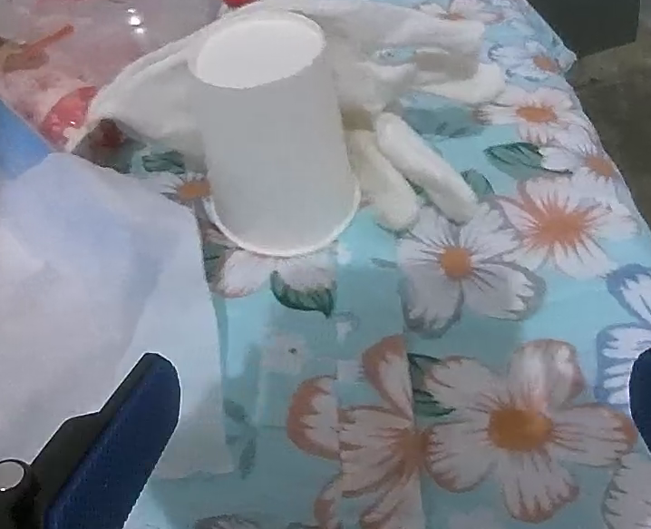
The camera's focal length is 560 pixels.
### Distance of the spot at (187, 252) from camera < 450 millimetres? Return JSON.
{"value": true}

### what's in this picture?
a white paper cup stands upside down on a light blue floral tablecloth, with white gloves behind it, a white sheet or cloth to the left and a clear plastic bag in the top left corner.

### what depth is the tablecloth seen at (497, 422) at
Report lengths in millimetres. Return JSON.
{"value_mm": 179}

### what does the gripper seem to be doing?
maybe reaching for a cup, with its jaws open

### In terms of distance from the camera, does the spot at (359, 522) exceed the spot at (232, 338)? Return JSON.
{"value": false}

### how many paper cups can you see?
just one

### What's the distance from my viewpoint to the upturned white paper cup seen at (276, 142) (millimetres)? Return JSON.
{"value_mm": 205}

